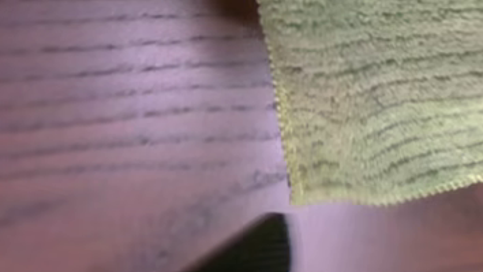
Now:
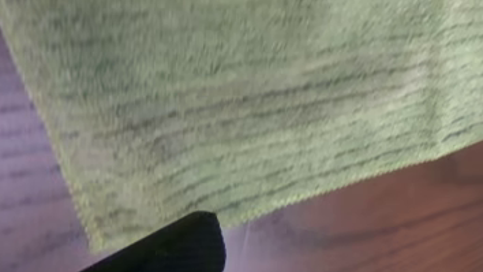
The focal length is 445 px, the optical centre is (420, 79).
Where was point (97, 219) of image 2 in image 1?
[301, 168]
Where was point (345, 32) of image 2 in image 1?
out of view
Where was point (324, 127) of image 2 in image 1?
out of view
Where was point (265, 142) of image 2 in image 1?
[477, 107]
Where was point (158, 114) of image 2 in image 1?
[377, 59]
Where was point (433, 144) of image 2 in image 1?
out of view
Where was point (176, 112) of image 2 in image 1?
[394, 60]
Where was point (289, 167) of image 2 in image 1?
out of view
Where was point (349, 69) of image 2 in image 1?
out of view
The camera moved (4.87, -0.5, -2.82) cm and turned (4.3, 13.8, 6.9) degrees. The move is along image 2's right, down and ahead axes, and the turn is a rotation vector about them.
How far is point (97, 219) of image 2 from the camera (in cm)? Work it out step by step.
Same point in image 1: (301, 168)
Lens distortion: small
Without the rotation = (301, 168) rotated by (-4.3, -13.8, -6.9) degrees = (188, 237)
Disparity in x = 188 - 97 = 91 px
Pixels from centre = 188 - 420 = -232 px
Depth = (focal length * move right - pixels from centre * move ahead) / disparity = (445 * 4.87 - (-232) * (-2.82)) / 91 = (2167.15 - 654.24) / 91 = 1512.91 / 91 = 16.6 cm
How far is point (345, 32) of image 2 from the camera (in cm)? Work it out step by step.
Same point in image 1: out of view, so can't triangulate
Depth by eye ~ 18.8 cm
